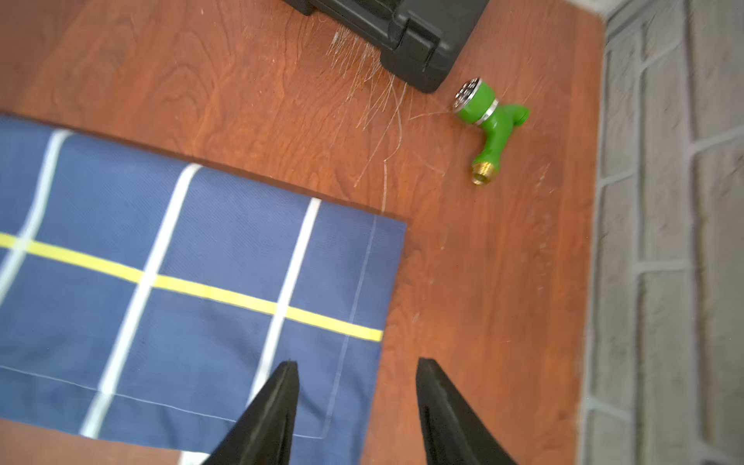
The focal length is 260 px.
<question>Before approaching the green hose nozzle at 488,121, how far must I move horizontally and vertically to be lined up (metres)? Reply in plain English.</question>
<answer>Approximately 0.14 m to the right and 0.06 m up.</answer>
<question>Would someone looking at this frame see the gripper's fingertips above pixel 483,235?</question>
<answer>No.</answer>
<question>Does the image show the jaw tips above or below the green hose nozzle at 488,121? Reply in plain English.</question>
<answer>In the image, the jaw tips are below the green hose nozzle at 488,121.</answer>
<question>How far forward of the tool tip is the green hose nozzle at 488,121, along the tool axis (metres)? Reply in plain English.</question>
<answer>About 0.25 m, forward only.</answer>
